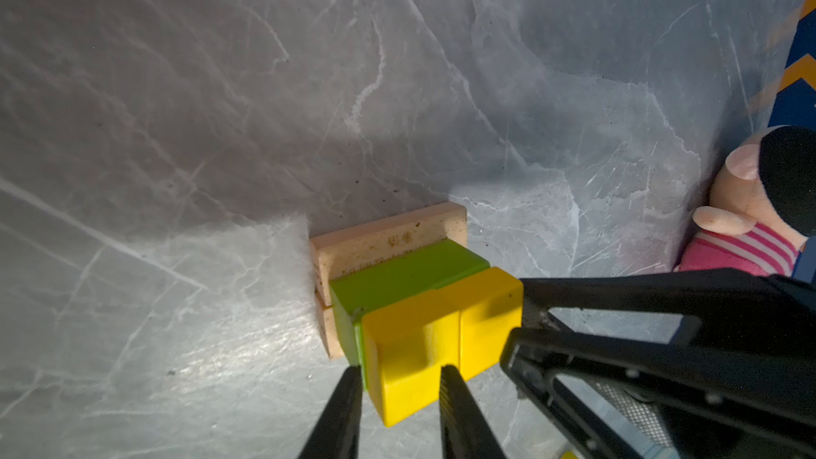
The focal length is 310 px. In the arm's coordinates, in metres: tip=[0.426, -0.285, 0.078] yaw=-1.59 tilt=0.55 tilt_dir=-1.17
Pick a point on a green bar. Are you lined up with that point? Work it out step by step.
Green bar: at (401, 273)
Spot straight below the gripper: (396, 382)
Error right in the image ~ 0.020 m
Error up in the image ~ 0.016 m
Image right, in the arm's axes = (cos(yaw), sin(yaw)) = (cos(-1.59), sin(-1.59)) = (-0.019, -1.000)
Image up, in the arm's axes = (-sin(yaw), cos(yaw)) = (1.000, -0.019)
Move = error right * image right + error up * image up = 0.020 * (-0.019, -1.000) + 0.016 * (1.000, -0.019) = (0.016, -0.020) m
Target = tip + move = (0.426, -0.285) + (0.016, -0.020) = (0.442, -0.305) m
Length of the move = sqrt(0.016**2 + (-0.020)**2) = 0.026 m
Lined up (within 0.02 m)? 0.026 >= 0.02, so no
